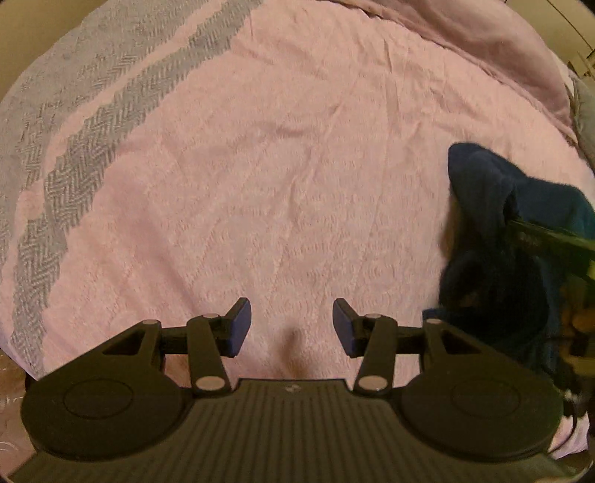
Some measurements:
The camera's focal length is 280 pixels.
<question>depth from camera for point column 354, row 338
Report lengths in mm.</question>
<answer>95mm</answer>
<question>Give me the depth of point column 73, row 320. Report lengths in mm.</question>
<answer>158mm</answer>
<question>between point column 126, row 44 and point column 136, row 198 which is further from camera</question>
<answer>point column 126, row 44</answer>
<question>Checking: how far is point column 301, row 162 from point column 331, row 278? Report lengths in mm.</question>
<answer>106mm</answer>
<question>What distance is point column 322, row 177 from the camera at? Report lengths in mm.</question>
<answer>245mm</answer>
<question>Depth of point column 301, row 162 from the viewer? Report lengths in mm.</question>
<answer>246mm</answer>
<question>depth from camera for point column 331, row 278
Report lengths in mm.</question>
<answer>218mm</answer>
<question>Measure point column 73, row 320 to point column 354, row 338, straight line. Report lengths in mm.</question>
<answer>207mm</answer>
